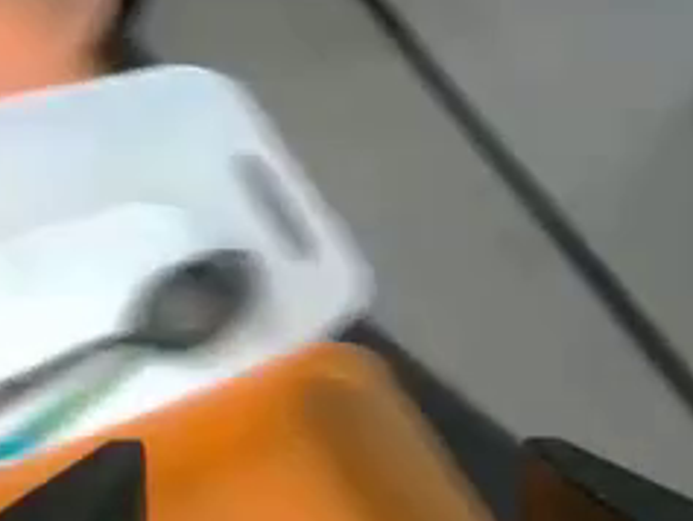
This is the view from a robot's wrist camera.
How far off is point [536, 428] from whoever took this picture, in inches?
60.5 inches
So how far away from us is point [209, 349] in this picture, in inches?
16.0 inches
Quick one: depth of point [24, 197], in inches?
15.8 inches
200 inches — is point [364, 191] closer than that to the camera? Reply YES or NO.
YES
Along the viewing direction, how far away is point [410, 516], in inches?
14.5 inches
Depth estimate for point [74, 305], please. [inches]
16.0 inches
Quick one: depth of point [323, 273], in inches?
14.7 inches
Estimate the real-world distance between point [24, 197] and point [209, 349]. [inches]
4.1 inches
